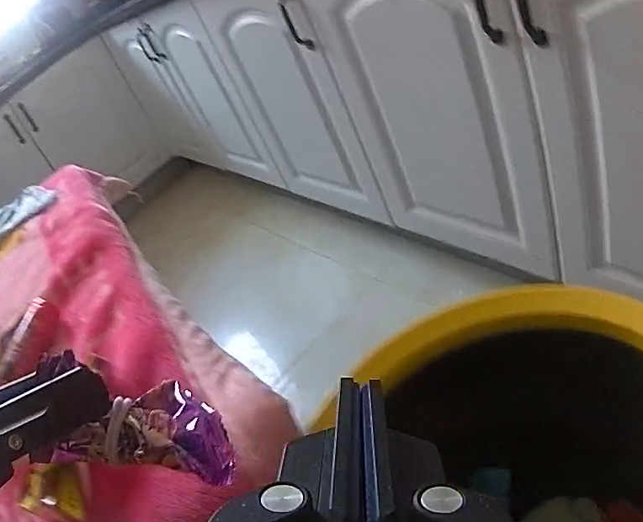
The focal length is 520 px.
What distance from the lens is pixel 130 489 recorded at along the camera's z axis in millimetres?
261

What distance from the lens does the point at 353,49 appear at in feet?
2.596

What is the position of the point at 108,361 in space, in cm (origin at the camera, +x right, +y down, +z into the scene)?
(-15.9, 7.4, 35.7)

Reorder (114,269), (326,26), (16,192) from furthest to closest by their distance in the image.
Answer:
(16,192) > (326,26) > (114,269)

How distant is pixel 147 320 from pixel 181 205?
5.028ft

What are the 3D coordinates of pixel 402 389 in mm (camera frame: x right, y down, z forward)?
(53, 85, 333)

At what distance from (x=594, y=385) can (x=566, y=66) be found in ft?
1.280

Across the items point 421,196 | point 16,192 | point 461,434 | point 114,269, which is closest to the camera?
point 461,434

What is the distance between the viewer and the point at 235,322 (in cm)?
125.9

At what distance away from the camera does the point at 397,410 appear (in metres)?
0.339

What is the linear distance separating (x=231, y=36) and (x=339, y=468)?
1.106 m

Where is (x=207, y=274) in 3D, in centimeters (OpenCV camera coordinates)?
(-32.8, 3.9, 145.9)

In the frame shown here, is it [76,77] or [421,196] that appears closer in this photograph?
[421,196]

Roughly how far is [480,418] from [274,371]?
0.770m

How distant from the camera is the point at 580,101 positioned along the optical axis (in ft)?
1.773

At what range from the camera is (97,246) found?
1.673 ft

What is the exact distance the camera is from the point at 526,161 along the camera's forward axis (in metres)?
0.683

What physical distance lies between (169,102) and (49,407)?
5.374 feet

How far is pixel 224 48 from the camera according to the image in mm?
1100

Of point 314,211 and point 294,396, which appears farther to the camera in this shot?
point 314,211

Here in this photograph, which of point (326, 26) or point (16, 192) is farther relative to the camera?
point (16, 192)

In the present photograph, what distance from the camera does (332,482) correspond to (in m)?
0.084

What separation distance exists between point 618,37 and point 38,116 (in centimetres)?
179.3
